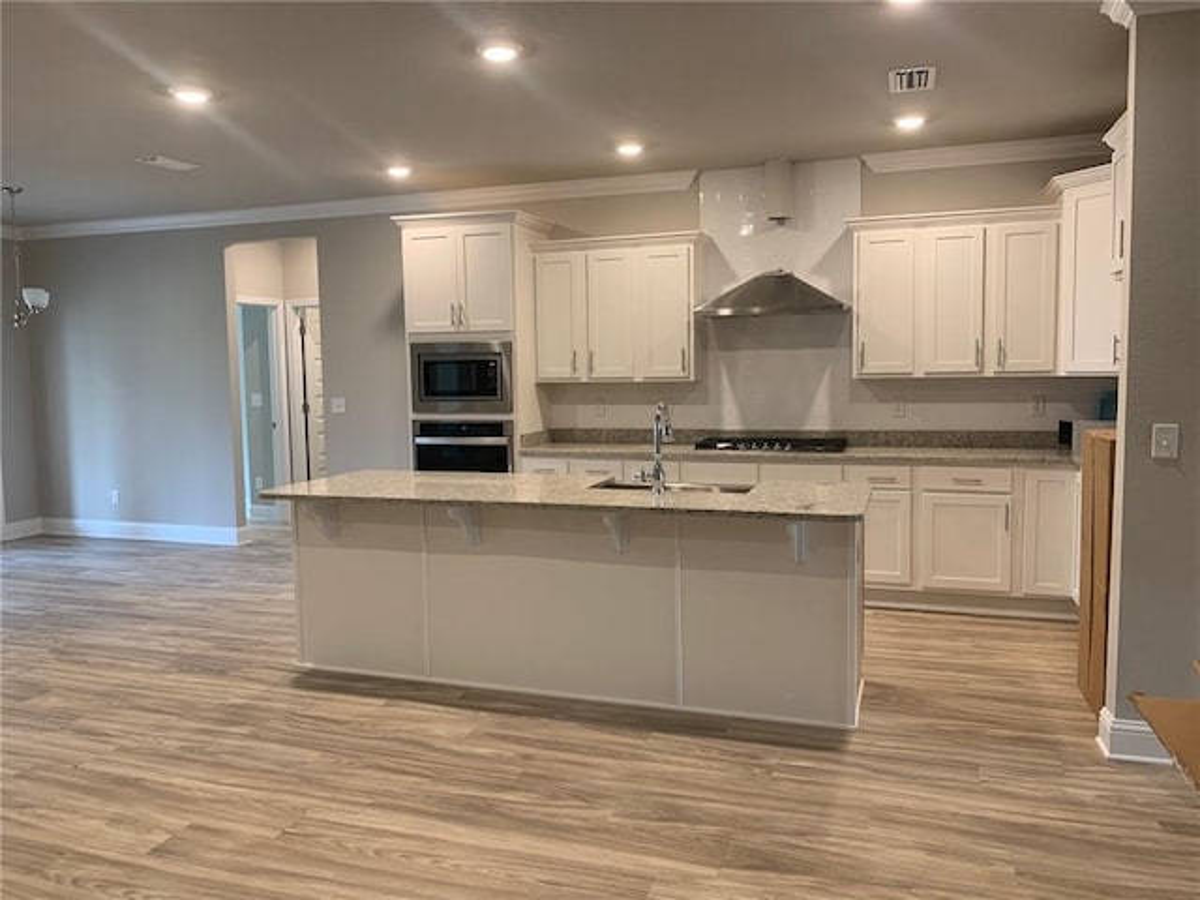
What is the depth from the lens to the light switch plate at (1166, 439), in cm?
312.5
